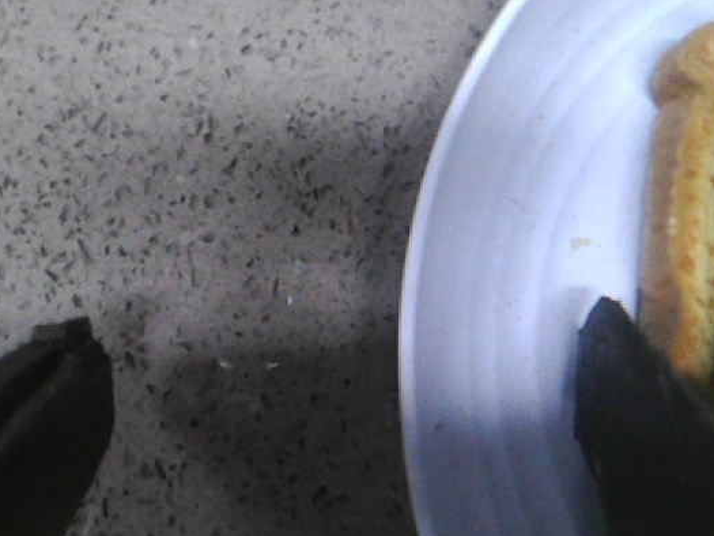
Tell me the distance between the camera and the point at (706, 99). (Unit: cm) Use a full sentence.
From the lens, the point at (706, 99) is about 12.5 centimeters away.
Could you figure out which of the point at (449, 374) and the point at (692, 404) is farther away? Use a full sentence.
Of the point at (449, 374) and the point at (692, 404), the camera is farther from the point at (449, 374).
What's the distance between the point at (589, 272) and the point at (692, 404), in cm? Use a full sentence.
As the crow flies, the point at (589, 272) to the point at (692, 404) is 6.7 centimeters.
